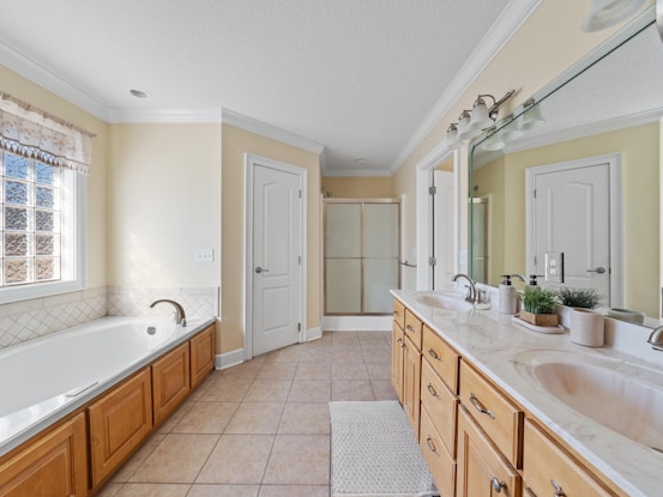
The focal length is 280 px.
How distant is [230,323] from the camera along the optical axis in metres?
2.70

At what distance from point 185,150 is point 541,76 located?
2.69 meters

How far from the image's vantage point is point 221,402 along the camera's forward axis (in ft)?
6.84

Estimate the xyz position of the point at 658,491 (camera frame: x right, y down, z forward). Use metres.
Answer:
(0.48, 0.36, 0.40)

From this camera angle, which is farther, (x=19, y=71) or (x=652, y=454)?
(x=19, y=71)

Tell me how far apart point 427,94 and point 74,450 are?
298cm

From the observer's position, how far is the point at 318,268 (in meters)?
3.45

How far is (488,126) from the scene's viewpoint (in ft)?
5.38

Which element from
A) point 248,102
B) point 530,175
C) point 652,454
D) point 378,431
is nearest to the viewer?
point 652,454

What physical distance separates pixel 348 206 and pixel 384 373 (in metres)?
2.31

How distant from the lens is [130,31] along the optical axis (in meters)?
1.59

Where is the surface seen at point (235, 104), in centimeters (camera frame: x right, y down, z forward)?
(-84, -126, 243)

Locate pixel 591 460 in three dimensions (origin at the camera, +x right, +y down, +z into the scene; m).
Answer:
(0.46, 0.38, 0.49)

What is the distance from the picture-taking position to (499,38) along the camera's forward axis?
152cm

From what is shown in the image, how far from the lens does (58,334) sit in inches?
80.4

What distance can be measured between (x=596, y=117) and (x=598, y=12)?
13.5 inches

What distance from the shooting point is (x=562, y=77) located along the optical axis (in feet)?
3.81

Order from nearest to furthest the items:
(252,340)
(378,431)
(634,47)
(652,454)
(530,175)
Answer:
(652,454) < (634,47) < (530,175) < (378,431) < (252,340)

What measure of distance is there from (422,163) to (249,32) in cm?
192

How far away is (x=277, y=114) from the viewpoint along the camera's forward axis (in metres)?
2.59

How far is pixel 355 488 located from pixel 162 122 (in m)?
3.14

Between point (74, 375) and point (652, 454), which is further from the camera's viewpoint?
point (74, 375)

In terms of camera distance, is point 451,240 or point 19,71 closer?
point 19,71
